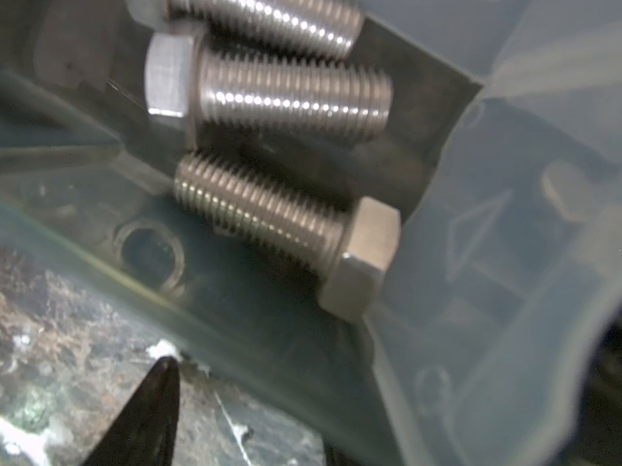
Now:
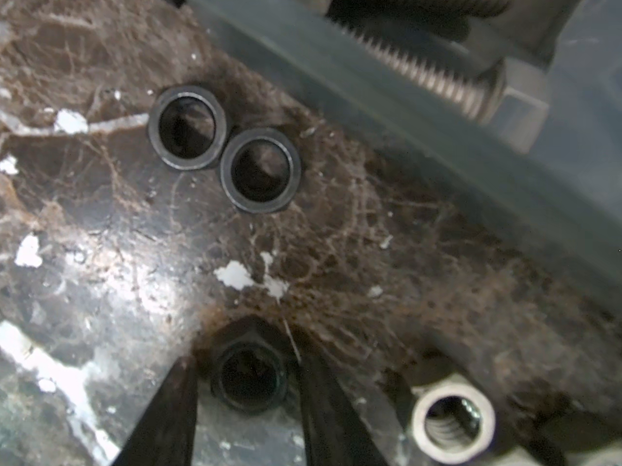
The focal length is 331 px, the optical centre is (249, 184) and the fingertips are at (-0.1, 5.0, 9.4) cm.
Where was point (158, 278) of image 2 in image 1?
[95, 357]
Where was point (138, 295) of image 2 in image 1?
[80, 371]
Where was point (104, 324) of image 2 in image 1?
[54, 397]
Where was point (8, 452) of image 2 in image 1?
out of view
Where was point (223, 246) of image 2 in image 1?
[151, 327]
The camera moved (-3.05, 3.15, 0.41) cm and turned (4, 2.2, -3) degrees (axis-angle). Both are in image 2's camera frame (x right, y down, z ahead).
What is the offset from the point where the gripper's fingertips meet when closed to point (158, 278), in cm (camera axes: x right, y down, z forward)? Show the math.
Match in image 1: (95, 357)
Lens distortion: small
Without the rotation = (95, 357) rotated by (-4, -2.2, 3) degrees = (63, 382)
Shift in y = 382 - 278 = 104 px
Pixels from centre = 382 - 184 = 198 px
Depth = (focal length * move down - pixels from centre * move ahead) / shift = (331 * 3.15 - 198 * 0.41) / 104 = (1042.65 - 81.18) / 104 = 961.47 / 104 = 9.2 cm
Right of the camera = (x - centre x) * depth / focal length = (158 - 249) * 9.2 / 331 = -2.5 cm
Down from the camera = (y - centre y) * depth / focal length = (278 - 184) * 9.2 / 331 = 2.6 cm
Offset = (right, down, depth) - fingertips = (-2.5, 2.6, 9.2) - (-0.1, 5.0, 9.4) = (-2.4, -2.4, -0.2) cm
Is that point where the fingertips would close? no
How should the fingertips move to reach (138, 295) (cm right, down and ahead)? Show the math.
Match in image 1: (80, 371)
Lens distortion: small
Without the rotation = (80, 371) rotated by (-4, -2.2, 3) degrees = (45, 397)
Shift in y = 397 - 295 = 102 px
Pixels from centre = 397 - 184 = 213 px
Depth = (focal length * move down - pixels from centre * move ahead) / shift = (331 * 3.15 - 213 * 0.41) / 102 = (1042.65 - 87.33) / 102 = 955.32 / 102 = 9.4 cm
Right of the camera ≈ -3.2 cm
Down from the camera ≈ 2.9 cm
Offset = (right, down, depth) - fingertips = (-3.2, 2.9, 9.4) - (-0.1, 5.0, 9.4) = (-3.1, -2.1, 0.0) cm
Is that point where the fingertips would close? no
